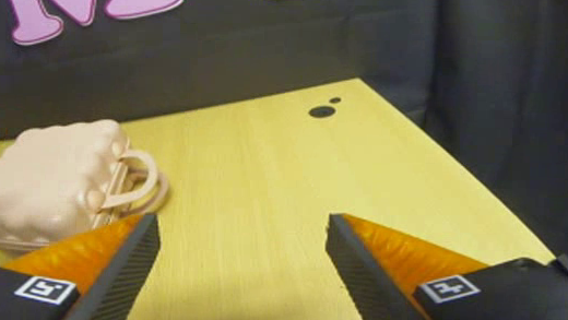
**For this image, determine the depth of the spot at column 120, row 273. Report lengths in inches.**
3.7

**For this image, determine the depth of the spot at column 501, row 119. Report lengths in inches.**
27.2

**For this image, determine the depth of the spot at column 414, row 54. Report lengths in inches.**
30.7

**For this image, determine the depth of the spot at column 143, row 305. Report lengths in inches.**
12.9

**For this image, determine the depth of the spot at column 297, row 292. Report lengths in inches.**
13.5

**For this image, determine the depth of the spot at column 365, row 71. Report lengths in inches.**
30.7

